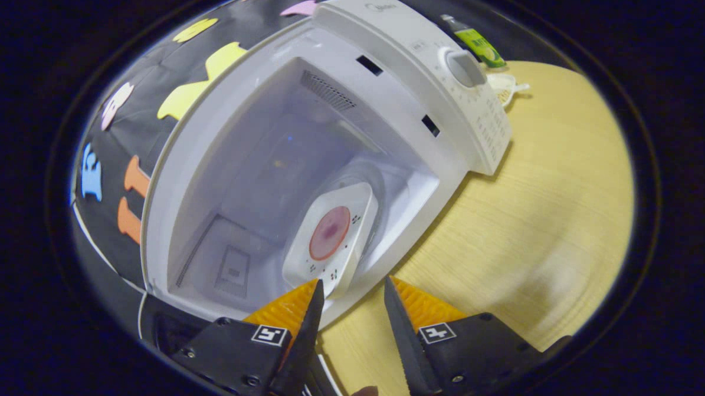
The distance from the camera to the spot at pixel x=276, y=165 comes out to 35cm.
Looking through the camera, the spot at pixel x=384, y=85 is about 12cm away.
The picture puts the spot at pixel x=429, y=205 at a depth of 18cm.
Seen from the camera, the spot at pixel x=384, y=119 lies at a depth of 13cm.
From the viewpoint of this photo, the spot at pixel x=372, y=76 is 11cm away.
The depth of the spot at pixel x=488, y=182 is 18cm.
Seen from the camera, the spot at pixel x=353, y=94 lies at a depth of 12cm.
